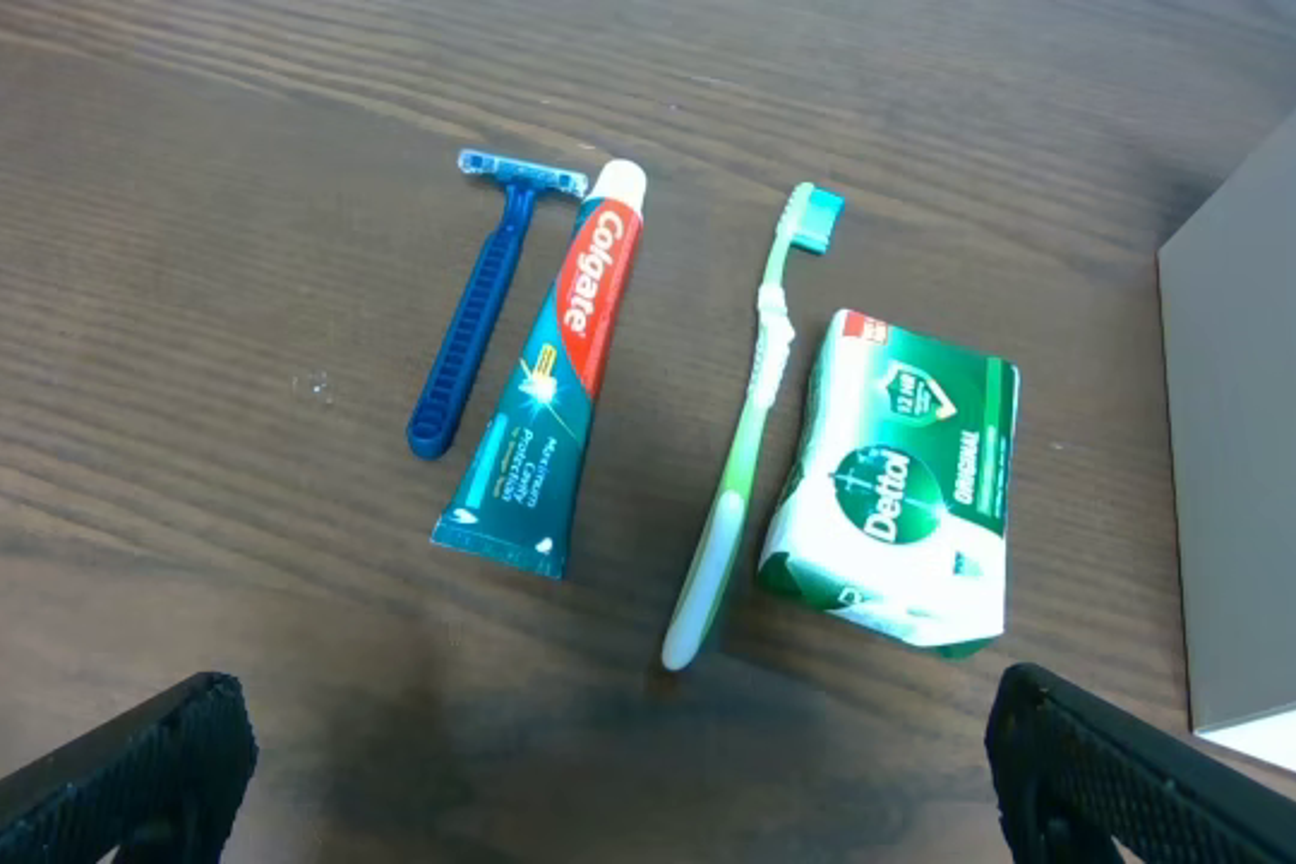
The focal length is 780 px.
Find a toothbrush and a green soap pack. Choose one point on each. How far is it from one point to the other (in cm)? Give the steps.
Toothbrush: pixel (812, 212), depth: about 27.7 cm
Green soap pack: pixel (886, 538), depth: about 18.7 cm
Difference in the image plane: about 10.4 cm
Depth difference = 27.7 - 18.7 = 9.0 cm
Total distance = sqrt(difference in the image plane^2 + depth difference^2) = sqrt(10.4^2 + 9.0^2) = 13.8 cm
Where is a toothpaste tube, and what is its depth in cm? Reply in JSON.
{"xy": [507, 519], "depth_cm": 20.3}
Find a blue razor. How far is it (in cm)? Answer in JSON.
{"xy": [529, 178], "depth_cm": 27.1}
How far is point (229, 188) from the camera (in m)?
0.266
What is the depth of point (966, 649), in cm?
18.8
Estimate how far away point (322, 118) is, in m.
0.289
